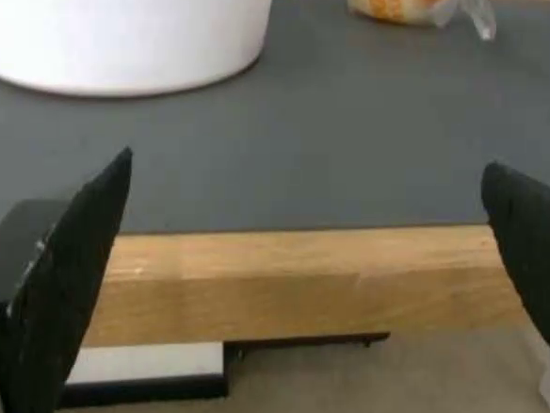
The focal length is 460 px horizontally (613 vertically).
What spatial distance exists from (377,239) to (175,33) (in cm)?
14.4

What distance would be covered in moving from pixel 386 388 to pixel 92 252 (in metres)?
1.174

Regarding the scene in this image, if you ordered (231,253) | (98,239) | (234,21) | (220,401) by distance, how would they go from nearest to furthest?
(98,239)
(231,253)
(234,21)
(220,401)

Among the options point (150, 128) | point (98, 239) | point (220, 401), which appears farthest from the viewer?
point (220, 401)

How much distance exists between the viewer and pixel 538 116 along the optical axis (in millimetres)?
279

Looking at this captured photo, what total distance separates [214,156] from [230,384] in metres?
1.008

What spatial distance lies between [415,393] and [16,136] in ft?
3.731

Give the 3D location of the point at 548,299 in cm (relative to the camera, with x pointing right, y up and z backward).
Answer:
(6.1, -1.5, -10.2)

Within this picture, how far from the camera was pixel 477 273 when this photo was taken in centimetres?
16.9

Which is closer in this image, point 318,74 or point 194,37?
point 194,37

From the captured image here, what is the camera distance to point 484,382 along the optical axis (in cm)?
121.6

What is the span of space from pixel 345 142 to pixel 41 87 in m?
0.167

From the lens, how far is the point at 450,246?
17.5 centimetres

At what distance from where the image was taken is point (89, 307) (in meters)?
0.109

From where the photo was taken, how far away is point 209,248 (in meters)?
0.166

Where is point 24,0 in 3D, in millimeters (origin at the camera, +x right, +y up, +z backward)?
(-127, 78, -226)

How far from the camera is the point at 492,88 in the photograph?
0.310 meters

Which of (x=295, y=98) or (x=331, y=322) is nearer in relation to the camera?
(x=331, y=322)

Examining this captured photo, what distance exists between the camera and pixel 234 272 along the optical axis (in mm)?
157

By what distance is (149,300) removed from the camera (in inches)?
6.09

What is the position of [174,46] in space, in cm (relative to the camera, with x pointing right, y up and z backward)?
(-5.6, 6.7, -25.3)

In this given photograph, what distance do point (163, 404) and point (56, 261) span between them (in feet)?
3.568

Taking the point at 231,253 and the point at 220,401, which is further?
the point at 220,401
